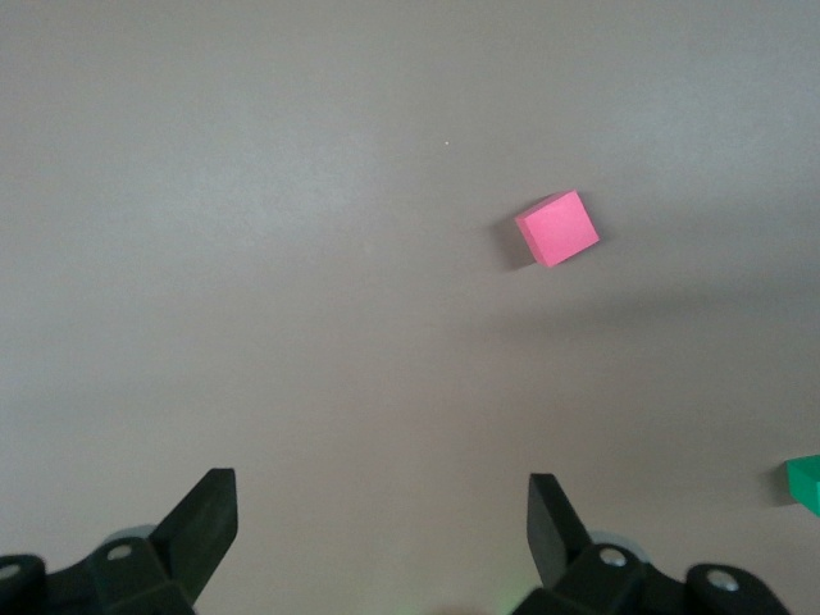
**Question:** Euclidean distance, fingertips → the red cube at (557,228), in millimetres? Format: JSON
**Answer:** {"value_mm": 412}

